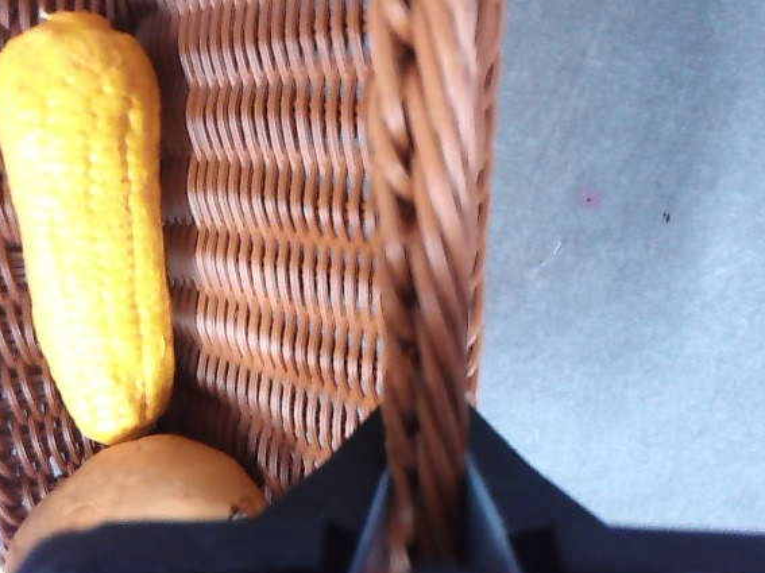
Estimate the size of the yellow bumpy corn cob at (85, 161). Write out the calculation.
Physical size ≈ 13.5 cm
Edge pixels: (63, 12), (126, 437)
Size in the image = √((126 − 63)² + (437 − 12)²) = 430 px
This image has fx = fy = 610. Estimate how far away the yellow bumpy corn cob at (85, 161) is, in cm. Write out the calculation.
Depth = focal length × physical size / size in the image = 610 × 13.5 / 430 = 19.2 cm
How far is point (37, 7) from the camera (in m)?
0.203
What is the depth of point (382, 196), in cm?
9.4
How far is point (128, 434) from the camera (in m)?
0.206
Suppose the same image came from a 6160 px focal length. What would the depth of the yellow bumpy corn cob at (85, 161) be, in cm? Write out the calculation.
Depth = focal length × physical size / size in the image = 6160 × 13.5 / 430 = 193.4 cm
